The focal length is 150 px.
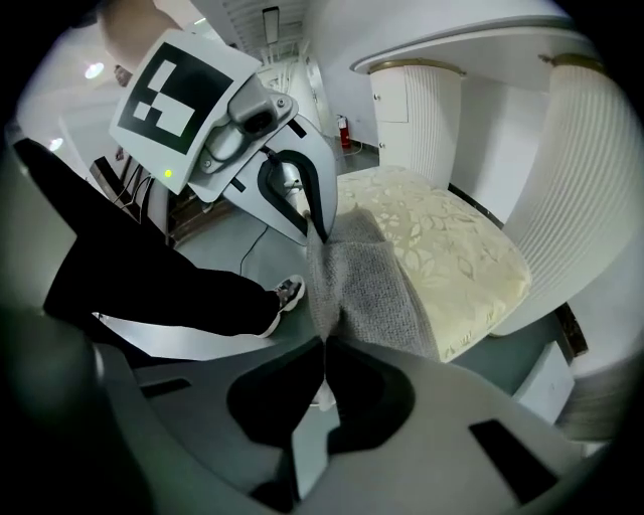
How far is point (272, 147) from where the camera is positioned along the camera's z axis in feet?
0.328

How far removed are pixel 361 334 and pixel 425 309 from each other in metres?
0.053

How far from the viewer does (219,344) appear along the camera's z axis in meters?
0.581

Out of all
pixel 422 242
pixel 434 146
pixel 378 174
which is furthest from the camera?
pixel 434 146

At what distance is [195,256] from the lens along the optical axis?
1.086 meters

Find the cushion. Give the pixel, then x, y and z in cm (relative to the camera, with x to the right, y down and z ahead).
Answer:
[443,250], at (11.8, -0.8, 12.8)

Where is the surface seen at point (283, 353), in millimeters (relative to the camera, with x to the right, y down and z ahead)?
(-23, 52, 74)

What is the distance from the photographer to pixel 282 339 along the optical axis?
1.834 ft

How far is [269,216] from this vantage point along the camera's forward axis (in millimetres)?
132

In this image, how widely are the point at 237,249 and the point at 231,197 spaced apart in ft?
3.365

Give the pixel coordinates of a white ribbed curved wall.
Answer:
(580,191)

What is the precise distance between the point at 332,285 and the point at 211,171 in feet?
0.437

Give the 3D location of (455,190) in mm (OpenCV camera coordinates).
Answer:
(890, -468, 787)

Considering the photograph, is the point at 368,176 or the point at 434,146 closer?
the point at 368,176

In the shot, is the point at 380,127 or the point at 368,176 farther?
the point at 380,127

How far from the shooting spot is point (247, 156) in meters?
0.097

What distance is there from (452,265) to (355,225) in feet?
0.352

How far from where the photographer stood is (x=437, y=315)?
0.097m

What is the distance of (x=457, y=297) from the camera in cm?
9.9
